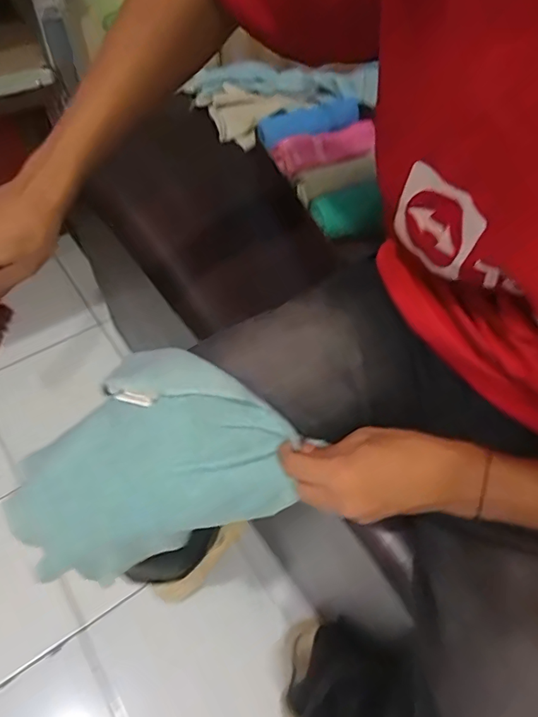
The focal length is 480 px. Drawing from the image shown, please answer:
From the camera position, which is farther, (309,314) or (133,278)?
(133,278)

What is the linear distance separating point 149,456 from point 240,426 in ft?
0.25

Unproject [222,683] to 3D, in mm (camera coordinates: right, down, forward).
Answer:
(-77, 543, 797)

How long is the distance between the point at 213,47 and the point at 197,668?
88.4 centimetres

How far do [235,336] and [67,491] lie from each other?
0.19 meters

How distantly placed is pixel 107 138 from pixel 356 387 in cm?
28.8

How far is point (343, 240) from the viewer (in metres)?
0.57

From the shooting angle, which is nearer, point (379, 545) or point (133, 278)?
point (379, 545)

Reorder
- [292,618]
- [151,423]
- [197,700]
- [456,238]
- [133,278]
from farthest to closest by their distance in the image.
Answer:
[133,278] > [292,618] > [197,700] > [151,423] > [456,238]

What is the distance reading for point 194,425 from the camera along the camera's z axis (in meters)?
0.38

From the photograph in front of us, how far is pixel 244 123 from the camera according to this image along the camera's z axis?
0.67 m

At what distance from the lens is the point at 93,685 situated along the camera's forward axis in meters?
0.78

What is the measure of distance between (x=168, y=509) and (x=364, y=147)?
49.5 centimetres

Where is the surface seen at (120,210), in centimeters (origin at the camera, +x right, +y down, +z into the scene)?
(-17.8, -17.8, 57.3)

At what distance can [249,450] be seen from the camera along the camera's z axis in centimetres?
38.7

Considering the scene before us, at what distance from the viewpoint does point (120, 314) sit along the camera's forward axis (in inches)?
48.58

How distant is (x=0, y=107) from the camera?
2.289 feet

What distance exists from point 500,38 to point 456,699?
375 millimetres

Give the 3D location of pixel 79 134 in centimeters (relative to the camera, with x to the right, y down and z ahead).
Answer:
(-14.5, -17.3, 36.8)

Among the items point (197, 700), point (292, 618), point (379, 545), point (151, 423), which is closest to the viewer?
point (151, 423)

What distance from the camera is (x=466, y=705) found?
12.01 inches

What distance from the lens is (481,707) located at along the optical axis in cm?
30.1

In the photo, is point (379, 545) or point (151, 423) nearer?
point (151, 423)
